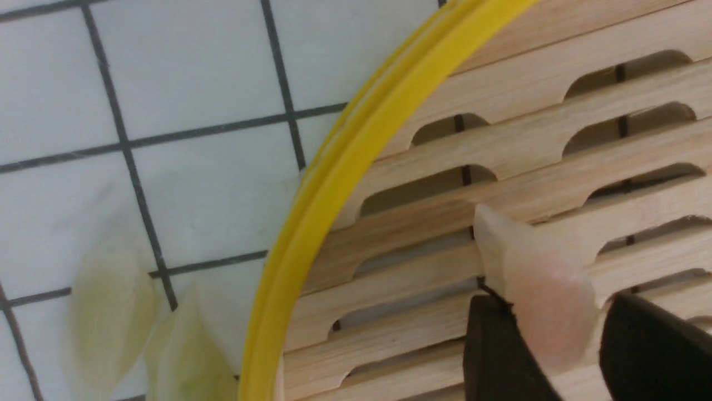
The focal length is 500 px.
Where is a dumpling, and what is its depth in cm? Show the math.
Pixel: (543, 303)
Endpoints: (498, 212), (587, 348)
Size in the image = √((587 - 498)² + (348 - 212)²) = 163 px
Physical size ≈ 3.6 cm
Depth = focal length · physical size / size in the image = 500 · 3.6 / 163 = 11.0 cm
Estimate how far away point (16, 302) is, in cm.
15.3
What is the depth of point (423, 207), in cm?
12.7
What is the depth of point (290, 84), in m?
0.143
